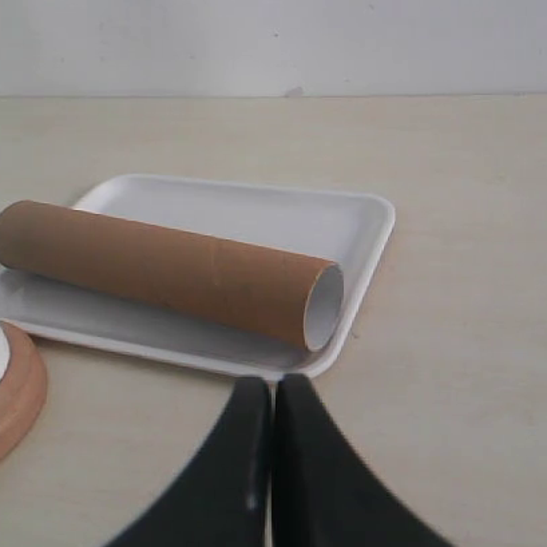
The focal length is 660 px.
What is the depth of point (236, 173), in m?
0.592
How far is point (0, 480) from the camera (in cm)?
34.4
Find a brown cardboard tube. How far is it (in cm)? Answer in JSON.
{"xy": [281, 294], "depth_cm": 35.4}
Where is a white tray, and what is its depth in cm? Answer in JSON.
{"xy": [340, 226], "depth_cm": 49.2}
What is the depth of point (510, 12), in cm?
60.1
